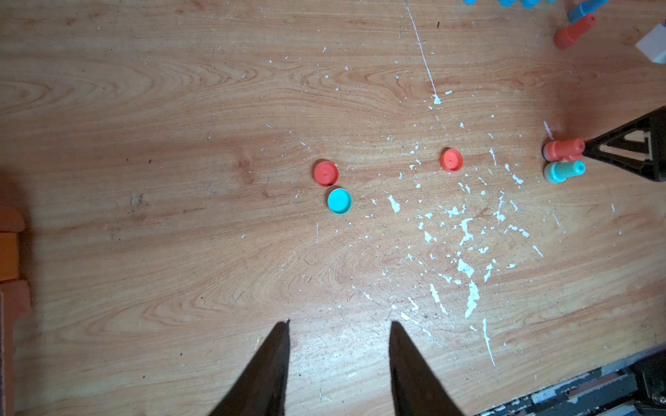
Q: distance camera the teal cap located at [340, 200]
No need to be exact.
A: 10 inches.
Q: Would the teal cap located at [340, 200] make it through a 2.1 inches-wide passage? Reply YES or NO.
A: YES
